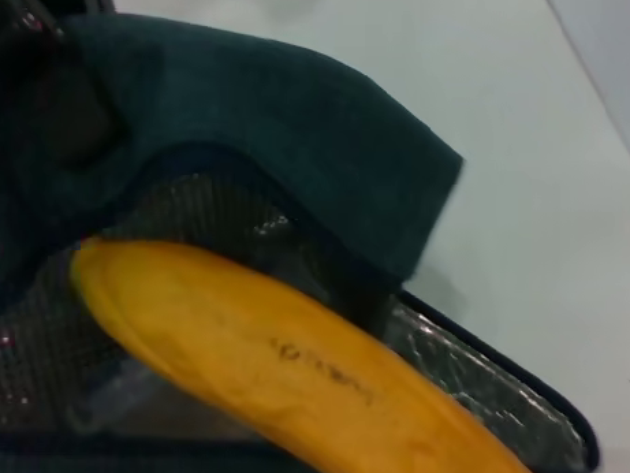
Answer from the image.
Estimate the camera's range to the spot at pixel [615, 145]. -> 0.514 m
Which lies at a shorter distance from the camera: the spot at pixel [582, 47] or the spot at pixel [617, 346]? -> the spot at pixel [617, 346]
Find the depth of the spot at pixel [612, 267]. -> 0.469 m
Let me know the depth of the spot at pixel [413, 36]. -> 0.537 m
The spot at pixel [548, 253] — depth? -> 0.468 m
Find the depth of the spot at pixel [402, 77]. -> 0.518 m
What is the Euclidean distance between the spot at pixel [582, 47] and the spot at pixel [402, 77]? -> 0.119 m
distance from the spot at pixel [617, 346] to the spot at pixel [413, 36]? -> 0.233 m
